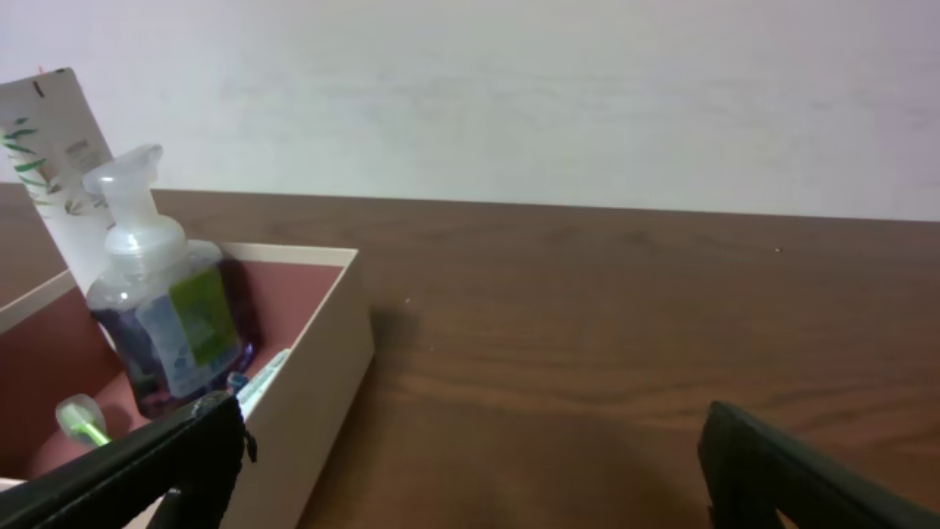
The gripper needs to line up with the bottle at pixel (168,299); what side-to-side move does that take (mm)? left: 178 millimetres
What is the projected distance from the fingertips to the bottle at pixel (168,299) along the approach direction (mm)? 174 millimetres
